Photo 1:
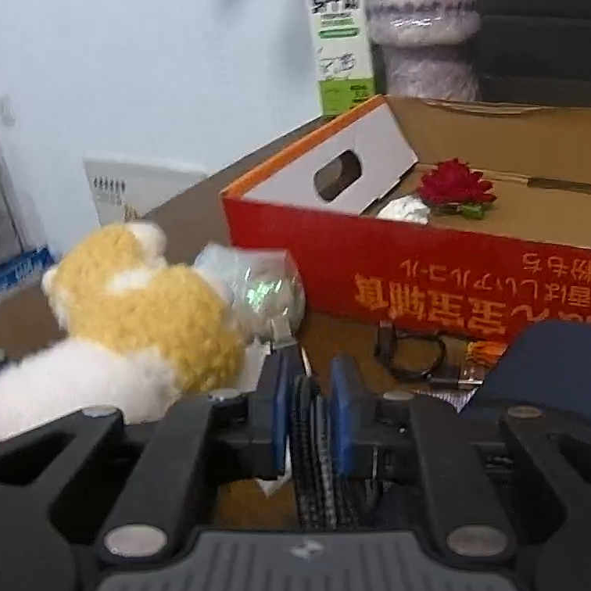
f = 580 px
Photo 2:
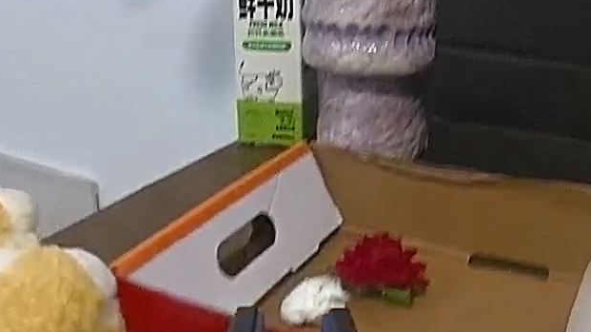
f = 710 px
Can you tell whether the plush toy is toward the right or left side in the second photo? left
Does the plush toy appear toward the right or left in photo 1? left
